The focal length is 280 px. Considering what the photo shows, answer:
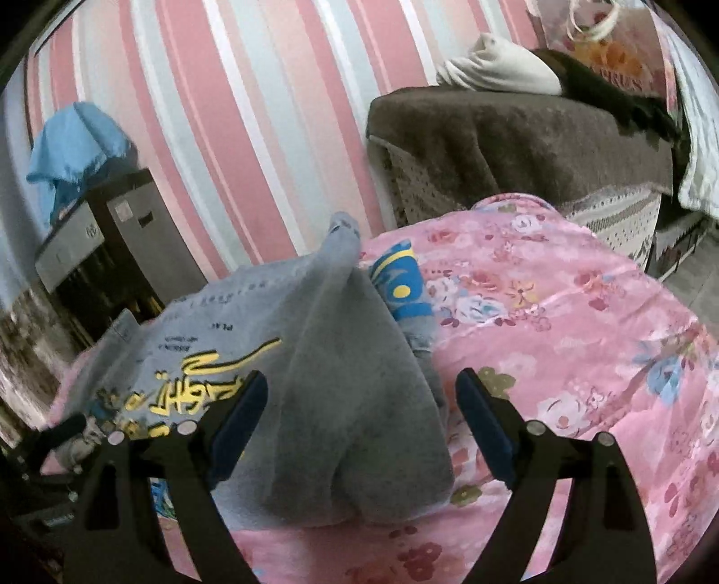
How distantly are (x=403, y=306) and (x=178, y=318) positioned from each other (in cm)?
24.6

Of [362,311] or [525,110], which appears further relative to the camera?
[525,110]

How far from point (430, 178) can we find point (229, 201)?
0.583 m

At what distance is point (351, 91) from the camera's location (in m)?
0.594

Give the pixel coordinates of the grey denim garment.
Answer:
(314, 368)

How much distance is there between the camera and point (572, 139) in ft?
0.889

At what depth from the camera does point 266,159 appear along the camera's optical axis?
66.3 centimetres

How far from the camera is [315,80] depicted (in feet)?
1.835

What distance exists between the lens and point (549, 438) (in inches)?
2.36

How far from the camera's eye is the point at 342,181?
74.1 cm

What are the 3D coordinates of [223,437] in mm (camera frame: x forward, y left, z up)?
(70, 42, -44)

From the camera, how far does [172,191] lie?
644mm

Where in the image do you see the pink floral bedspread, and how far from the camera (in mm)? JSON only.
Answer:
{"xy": [561, 337], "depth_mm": 153}

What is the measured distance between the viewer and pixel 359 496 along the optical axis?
0.308 ft

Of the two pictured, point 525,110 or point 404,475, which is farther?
point 525,110

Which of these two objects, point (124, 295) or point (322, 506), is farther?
point (124, 295)

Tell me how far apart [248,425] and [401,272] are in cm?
15.0

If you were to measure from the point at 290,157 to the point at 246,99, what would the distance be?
21.8 cm

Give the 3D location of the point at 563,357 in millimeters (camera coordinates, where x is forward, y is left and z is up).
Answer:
(141, -132, -40)
